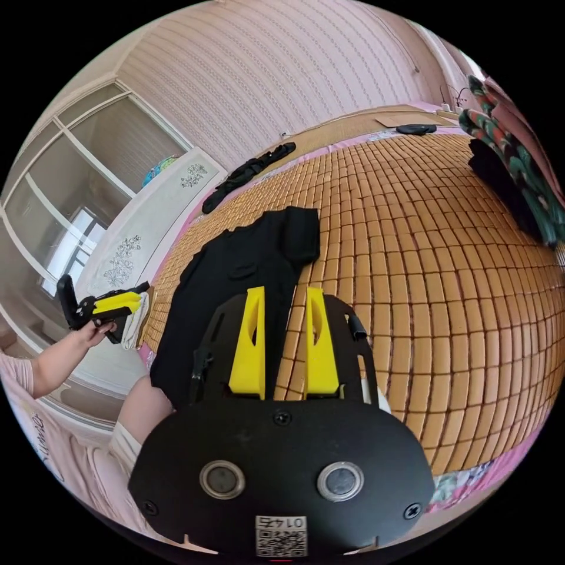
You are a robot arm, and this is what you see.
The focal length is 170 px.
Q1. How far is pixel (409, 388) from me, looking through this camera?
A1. 11.8 centimeters.

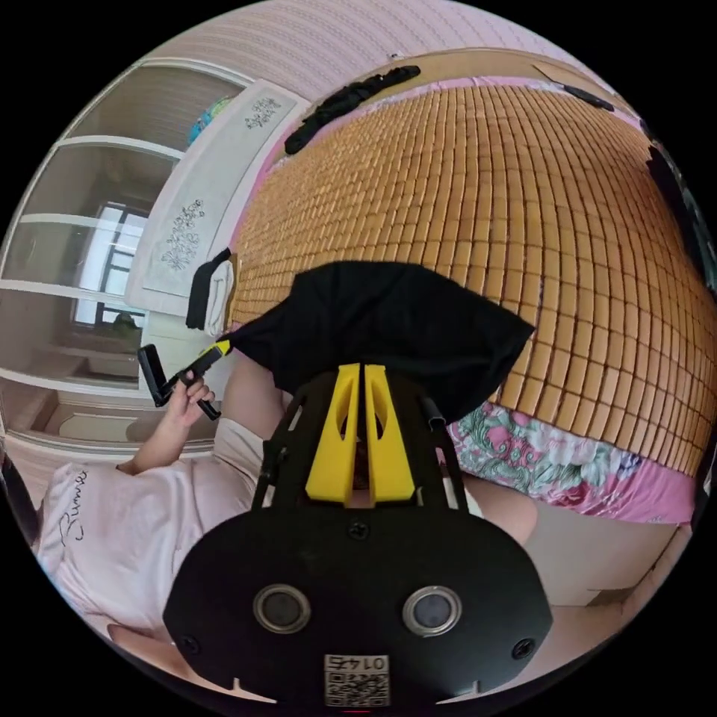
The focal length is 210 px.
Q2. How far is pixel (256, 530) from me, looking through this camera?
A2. 4.2 centimeters.

